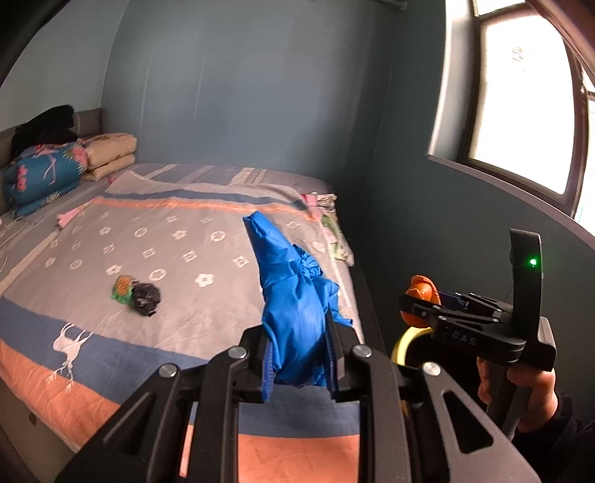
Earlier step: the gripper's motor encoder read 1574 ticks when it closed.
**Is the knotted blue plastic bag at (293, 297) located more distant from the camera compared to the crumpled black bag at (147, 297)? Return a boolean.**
False

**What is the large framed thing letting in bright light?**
It is a window with a dark frame.

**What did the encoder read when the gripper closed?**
The encoder read 1574 ticks.

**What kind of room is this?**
A bedroom

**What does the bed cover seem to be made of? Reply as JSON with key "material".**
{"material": "fabric"}

